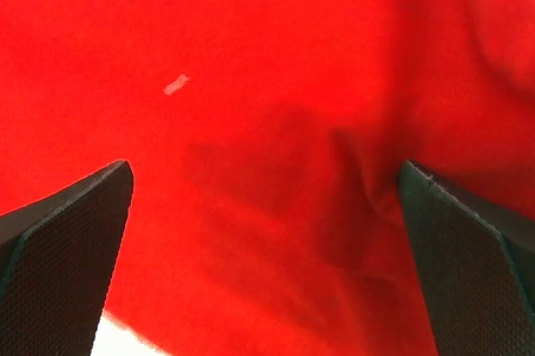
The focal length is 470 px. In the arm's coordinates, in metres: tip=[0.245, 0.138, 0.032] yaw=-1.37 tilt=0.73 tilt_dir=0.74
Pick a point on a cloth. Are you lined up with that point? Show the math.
Cloth: pixel (259, 33)
Going straight down, the gripper lands at: (283, 156)
Offset right in the picture ≈ -0.011 m
Offset up in the picture ≈ 0.042 m
Picture right, in the arm's axes = (cos(yaw), sin(yaw)) = (cos(-1.37), sin(-1.37)) = (0.199, -0.980)
Picture up, in the arm's axes = (-sin(yaw), cos(yaw)) = (0.980, 0.199)
Move = offset right × picture right + offset up × picture up = -0.011 × (0.199, -0.980) + 0.042 × (0.980, 0.199) = (0.039, 0.019) m
Goal = tip + move = (0.245, 0.138) + (0.039, 0.019) = (0.284, 0.157) m
Length of the move = √(0.039² + 0.019²) = 0.043 m
Lined up (within 0.02 m)? 0.043 ≥ 0.02, so no
